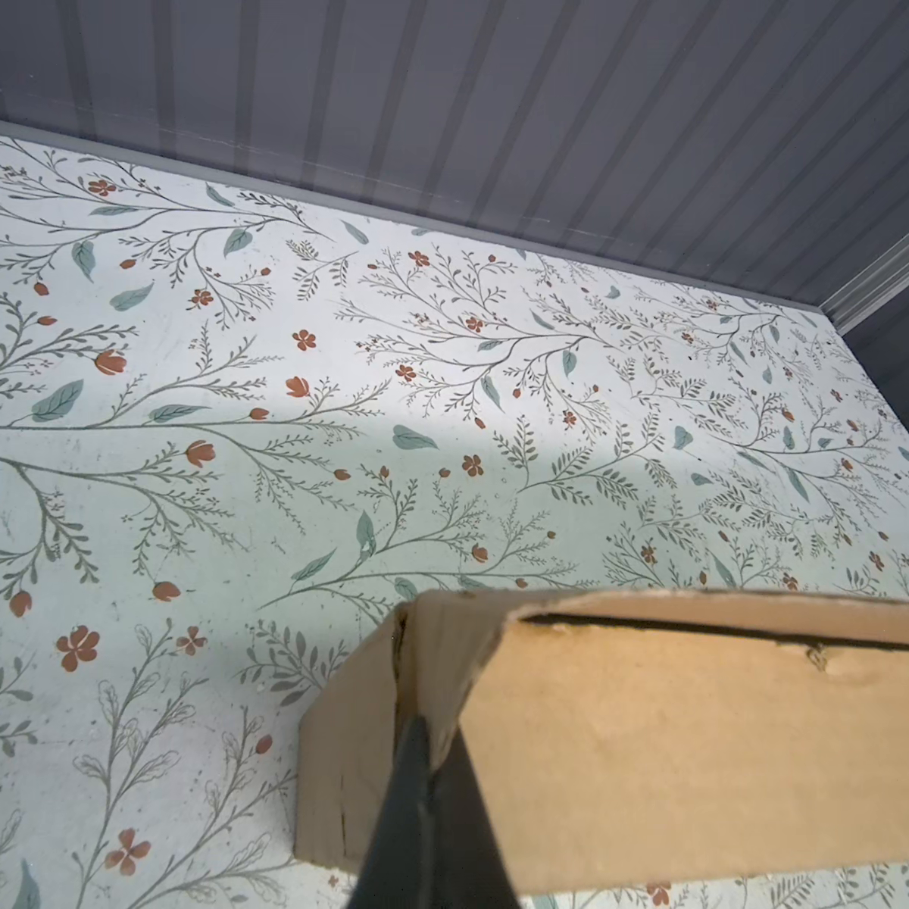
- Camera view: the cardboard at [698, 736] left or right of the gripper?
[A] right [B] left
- [A]
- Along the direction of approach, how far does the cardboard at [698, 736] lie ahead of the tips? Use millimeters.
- 17mm
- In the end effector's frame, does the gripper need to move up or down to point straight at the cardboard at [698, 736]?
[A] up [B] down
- [B]
